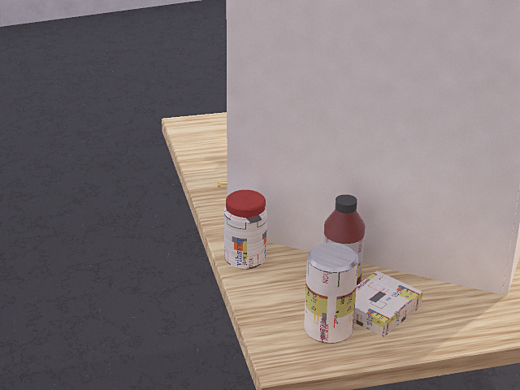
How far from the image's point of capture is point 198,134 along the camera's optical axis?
188.0 cm

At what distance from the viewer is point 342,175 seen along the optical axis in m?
1.467

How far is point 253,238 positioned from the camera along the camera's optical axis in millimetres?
1478

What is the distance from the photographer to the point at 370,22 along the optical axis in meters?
1.340

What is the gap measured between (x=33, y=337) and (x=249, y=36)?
4.286ft

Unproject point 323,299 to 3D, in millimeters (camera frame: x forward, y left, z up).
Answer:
(1324, -82, -134)

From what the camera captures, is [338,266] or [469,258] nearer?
[338,266]

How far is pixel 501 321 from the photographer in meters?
1.410

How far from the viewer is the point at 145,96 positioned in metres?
3.649

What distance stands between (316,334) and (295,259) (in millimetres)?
198

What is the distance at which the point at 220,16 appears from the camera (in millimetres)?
4337

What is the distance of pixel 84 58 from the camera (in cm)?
393.7

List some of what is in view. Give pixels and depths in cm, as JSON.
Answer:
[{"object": "jar", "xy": [245, 229], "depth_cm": 146.7}, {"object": "can", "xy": [331, 292], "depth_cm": 131.7}]

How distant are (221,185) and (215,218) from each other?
106 mm

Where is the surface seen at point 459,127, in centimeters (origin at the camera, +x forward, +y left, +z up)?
(136.5, -26.5, 8.9)

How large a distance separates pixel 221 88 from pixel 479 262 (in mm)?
2352

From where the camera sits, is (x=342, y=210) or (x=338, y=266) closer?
(x=338, y=266)
